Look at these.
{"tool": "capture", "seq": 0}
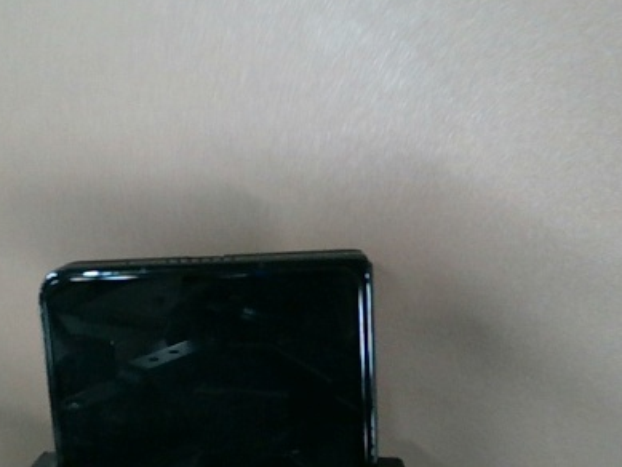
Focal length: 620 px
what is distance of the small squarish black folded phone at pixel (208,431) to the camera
12.9 centimetres
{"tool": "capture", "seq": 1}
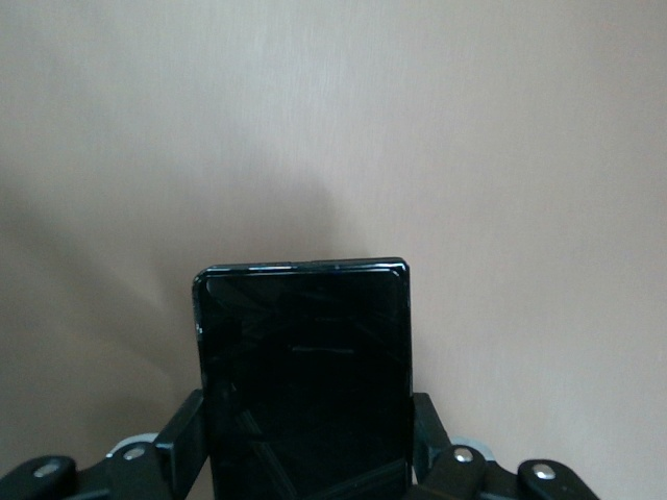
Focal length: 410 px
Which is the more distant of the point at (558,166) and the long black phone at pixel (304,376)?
the point at (558,166)
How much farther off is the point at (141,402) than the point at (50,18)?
3.2 centimetres
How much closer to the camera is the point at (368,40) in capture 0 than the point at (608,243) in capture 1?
3.0 centimetres
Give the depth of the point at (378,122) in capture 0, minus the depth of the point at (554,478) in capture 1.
6.7 centimetres
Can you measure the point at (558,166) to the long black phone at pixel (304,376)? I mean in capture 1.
14.4 centimetres
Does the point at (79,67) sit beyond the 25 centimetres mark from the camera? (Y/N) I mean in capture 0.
N
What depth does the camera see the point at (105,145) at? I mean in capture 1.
15.5 centimetres
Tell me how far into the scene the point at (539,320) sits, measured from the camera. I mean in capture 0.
16.9 centimetres
